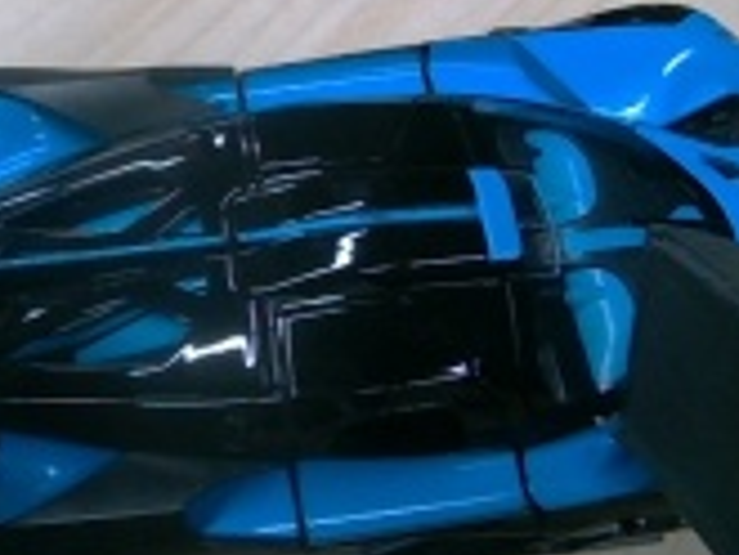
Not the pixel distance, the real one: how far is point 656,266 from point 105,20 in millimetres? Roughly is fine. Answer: Approx. 103 mm
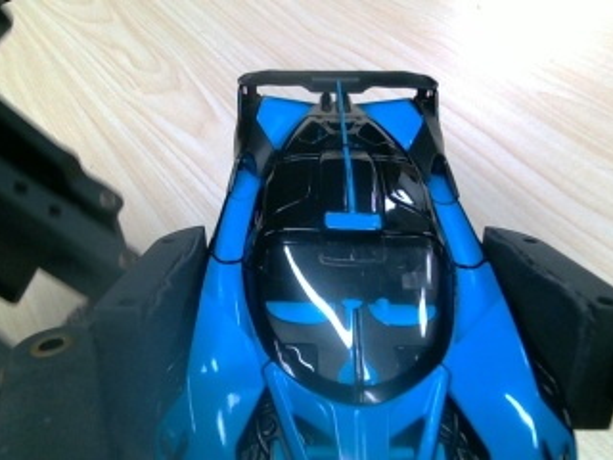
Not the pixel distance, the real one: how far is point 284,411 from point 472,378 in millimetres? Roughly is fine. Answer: Approx. 32 mm
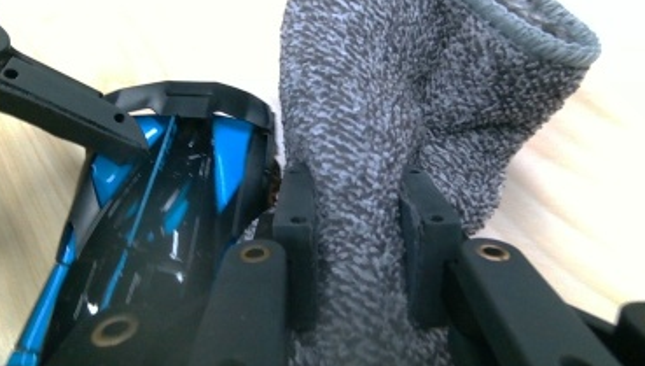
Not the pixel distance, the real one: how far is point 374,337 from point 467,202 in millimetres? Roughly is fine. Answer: Approx. 50 mm
